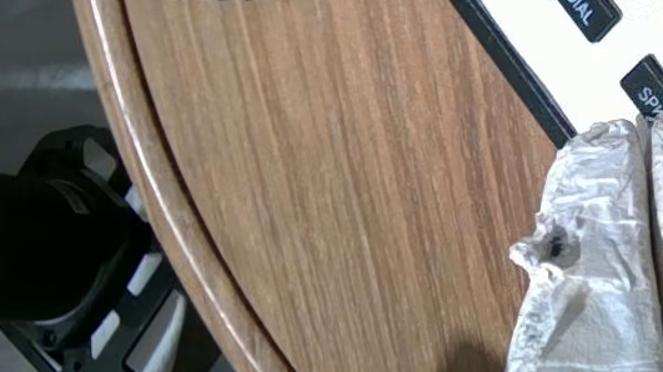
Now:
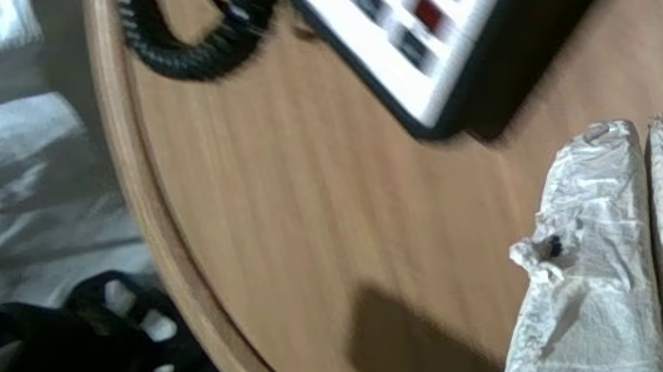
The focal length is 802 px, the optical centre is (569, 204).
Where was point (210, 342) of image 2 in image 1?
[229, 347]
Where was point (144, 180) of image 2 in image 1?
[134, 106]
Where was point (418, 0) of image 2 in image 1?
out of view
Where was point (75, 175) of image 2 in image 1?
[36, 7]
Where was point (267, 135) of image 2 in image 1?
[326, 97]
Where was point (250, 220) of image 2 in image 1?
[292, 204]
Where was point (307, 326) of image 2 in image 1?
[370, 364]
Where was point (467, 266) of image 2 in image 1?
hidden
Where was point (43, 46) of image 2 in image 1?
out of view
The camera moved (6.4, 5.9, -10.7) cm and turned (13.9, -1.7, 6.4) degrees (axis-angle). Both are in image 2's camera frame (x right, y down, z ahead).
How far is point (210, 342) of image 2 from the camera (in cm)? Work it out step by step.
In image 1: (229, 347)
Lens distortion: small
Without the rotation = (229, 347) rotated by (-13.9, 1.7, -6.4) degrees = (260, 598)
Shift in y = 598 − 342 = 256 px
Pixels from centre = 598 − 204 = 394 px
Depth = (focal length × move down − pixels from centre × move ahead) ÷ shift = (802 × 5.9 − 394 × (-10.7)) ÷ 256 = (4731.8 − (-4215.8)) ÷ 256 = 8947.6 ÷ 256 = 35.0 cm
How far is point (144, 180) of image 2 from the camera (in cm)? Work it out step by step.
In image 1: (134, 106)
Lens distortion: small
Without the rotation = (134, 106) rotated by (-13.9, 1.7, -6.4) degrees = (164, 349)
Shift in y = 349 − 180 = 169 px
Pixels from centre = 349 − 204 = 145 px
Depth = (focal length × move down − pixels from centre × move ahead) ÷ shift = (802 × 5.9 − 145 × (-10.7)) ÷ 169 = (4731.8 − (-1551.5)) ÷ 169 = 6283.3 ÷ 169 = 37.2 cm
